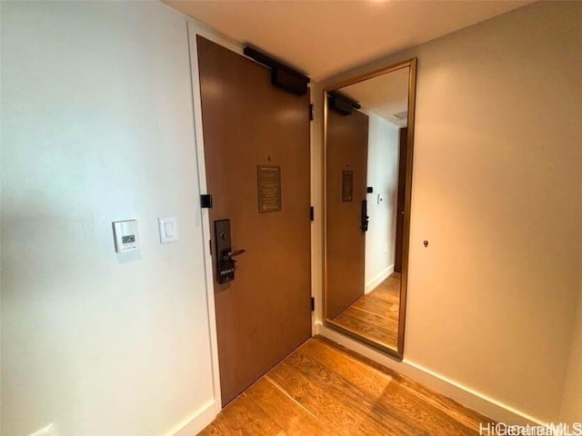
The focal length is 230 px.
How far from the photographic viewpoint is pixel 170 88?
1.10 meters

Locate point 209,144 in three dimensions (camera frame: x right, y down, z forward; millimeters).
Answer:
(-447, -402, 1257)

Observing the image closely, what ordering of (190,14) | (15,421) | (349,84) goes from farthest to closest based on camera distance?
(349,84) → (190,14) → (15,421)

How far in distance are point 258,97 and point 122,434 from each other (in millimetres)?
1889

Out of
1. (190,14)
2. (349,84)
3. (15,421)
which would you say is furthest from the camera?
(349,84)

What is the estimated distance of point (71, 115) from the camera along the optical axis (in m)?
0.84

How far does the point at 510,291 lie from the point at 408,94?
1296 millimetres

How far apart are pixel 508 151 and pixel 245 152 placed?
1431mm

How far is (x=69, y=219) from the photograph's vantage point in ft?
2.79

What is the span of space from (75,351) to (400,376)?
1.91 meters

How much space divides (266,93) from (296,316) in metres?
1.73

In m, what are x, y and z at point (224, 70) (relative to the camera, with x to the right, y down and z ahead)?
(-0.38, -0.84, 1.29)

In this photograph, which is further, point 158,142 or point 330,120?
point 330,120

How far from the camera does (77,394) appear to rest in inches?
35.5

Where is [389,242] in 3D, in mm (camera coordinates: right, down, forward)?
(939, 229, 2176)

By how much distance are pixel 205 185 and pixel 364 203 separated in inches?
61.0

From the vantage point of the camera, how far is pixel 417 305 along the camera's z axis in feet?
5.15

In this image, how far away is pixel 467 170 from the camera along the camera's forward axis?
4.31 ft

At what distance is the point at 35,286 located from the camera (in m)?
0.79

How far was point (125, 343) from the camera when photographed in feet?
3.33

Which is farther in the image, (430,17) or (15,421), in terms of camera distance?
(430,17)

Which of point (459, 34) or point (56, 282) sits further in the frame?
point (459, 34)

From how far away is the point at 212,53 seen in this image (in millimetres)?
1237
